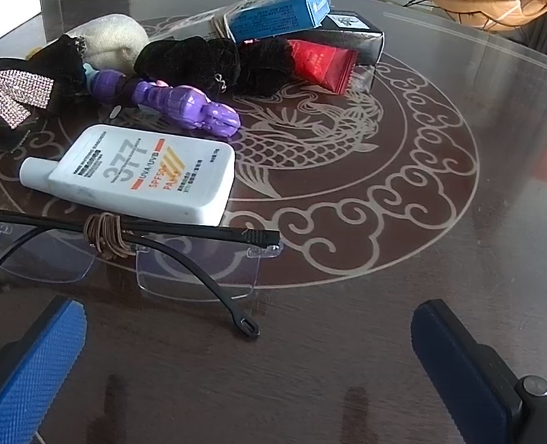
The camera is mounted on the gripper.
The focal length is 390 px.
* **depth to the eyeglasses seen at (188, 268) (cm):** 15
* **nearer of pixel (150, 345) and the white bottle seen at (139, 176):** pixel (150, 345)
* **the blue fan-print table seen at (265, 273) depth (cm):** Blue fan-print table not found
